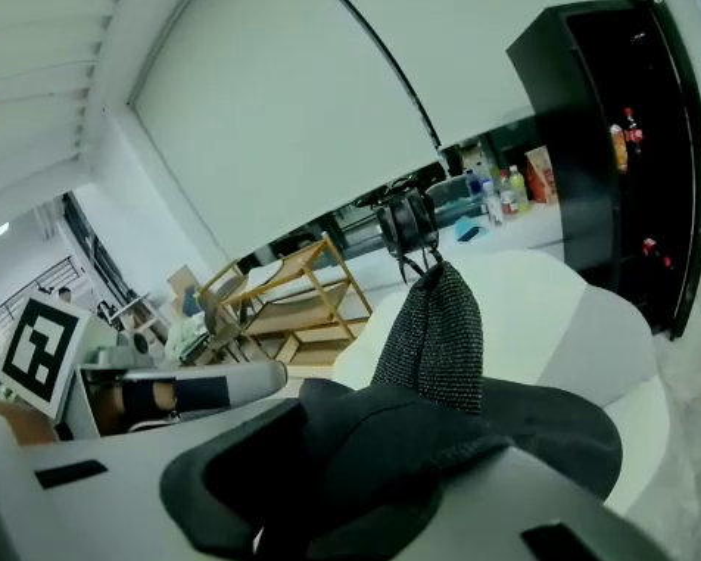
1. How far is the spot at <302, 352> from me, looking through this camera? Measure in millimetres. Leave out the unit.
1372
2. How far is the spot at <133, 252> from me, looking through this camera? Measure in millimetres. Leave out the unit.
1842
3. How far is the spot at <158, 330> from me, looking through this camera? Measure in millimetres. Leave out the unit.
2127
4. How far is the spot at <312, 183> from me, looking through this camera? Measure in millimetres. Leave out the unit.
1164
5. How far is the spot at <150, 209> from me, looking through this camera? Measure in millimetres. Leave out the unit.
1373
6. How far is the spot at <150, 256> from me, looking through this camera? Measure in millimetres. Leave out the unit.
1752
